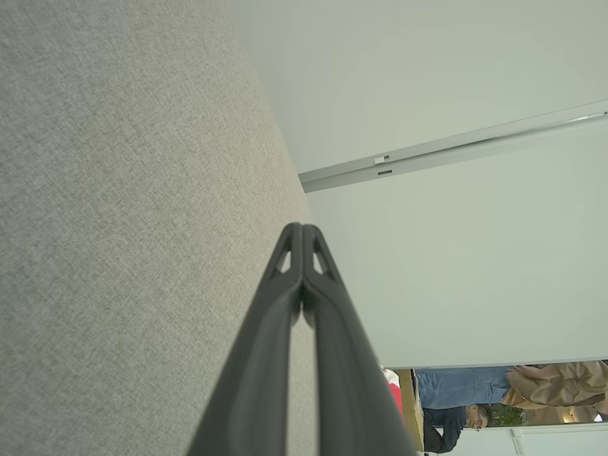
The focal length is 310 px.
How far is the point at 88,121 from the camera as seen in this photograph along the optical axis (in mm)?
142

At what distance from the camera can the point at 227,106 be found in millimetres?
269

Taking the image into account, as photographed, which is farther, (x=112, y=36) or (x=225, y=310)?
(x=225, y=310)

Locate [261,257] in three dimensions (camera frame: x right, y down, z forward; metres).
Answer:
(-0.039, 0.027, 0.286)

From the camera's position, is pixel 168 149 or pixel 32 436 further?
pixel 168 149

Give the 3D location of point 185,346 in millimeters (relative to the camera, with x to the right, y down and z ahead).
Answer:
(-72, 72, 185)

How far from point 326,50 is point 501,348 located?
1168mm

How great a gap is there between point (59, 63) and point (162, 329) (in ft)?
0.47

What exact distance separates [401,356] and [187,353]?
1216 millimetres

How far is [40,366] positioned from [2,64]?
0.12 meters

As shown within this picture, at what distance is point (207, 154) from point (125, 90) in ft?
0.24

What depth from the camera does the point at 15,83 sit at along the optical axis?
113mm

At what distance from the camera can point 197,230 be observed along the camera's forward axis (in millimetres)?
207

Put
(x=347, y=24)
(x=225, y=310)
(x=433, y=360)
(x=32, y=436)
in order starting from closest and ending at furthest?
(x=32, y=436) → (x=225, y=310) → (x=347, y=24) → (x=433, y=360)

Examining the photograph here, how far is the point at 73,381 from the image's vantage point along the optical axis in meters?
0.12

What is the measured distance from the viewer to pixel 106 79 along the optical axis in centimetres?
15.3

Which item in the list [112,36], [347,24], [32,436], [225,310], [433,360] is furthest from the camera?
[433,360]

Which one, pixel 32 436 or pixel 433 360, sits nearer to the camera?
pixel 32 436

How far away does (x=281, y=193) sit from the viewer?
14.23 inches

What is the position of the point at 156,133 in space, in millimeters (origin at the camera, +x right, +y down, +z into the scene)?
(-90, -57, 182)

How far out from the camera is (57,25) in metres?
0.13

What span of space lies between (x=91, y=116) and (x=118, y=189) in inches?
1.46

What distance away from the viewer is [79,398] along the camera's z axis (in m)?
0.13
